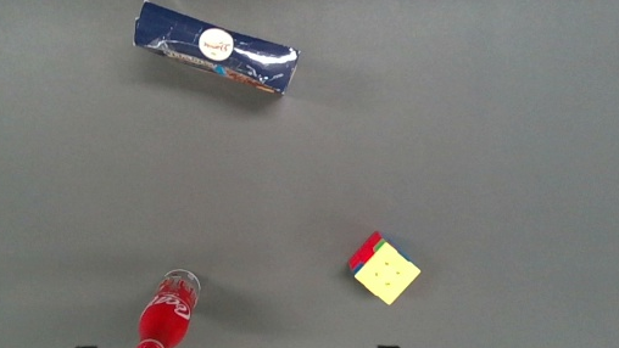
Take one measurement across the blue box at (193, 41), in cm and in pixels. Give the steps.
Actual size ≈ 15.5 cm
Edge pixels: (136, 23), (292, 73)
Size in the image = sqrt((292 - 136)^2 + (73 - 23)^2) = 164 px
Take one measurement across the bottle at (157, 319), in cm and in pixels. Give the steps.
Actual size ≈ 5.1 cm
Edge pixels: (143, 312), (185, 333)
Size in the image = sqrt((185 - 143)^2 + (333 - 312)^2) = 47 px
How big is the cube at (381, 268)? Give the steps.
Actual size ≈ 7.0 cm
Edge pixels: (360, 249), (405, 288)
Size in the image = sqrt((405 - 360)^2 + (288 - 249)^2) = 60 px
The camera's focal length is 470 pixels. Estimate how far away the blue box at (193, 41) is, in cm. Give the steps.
Depth = focal length * actual size / size in the image = 470 * 15.5 / 164 = 44.4 cm
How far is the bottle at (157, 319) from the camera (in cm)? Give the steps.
Depth = focal length * actual size / size in the image = 470 * 5.1 / 47 = 51.0 cm
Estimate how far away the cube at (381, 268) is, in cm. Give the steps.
Depth = focal length * actual size / size in the image = 470 * 7.0 / 60 = 54.8 cm
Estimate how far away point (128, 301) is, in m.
0.623
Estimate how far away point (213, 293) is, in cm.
62.0
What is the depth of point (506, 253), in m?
0.604
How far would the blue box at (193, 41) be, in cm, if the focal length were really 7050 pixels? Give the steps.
Depth = focal length * actual size / size in the image = 7050 * 15.5 / 164 = 666.3 cm
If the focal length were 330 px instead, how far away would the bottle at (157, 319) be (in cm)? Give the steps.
Depth = focal length * actual size / size in the image = 330 * 5.1 / 47 = 35.8 cm
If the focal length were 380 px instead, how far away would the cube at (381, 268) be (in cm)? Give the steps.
Depth = focal length * actual size / size in the image = 380 * 7.0 / 60 = 44.3 cm
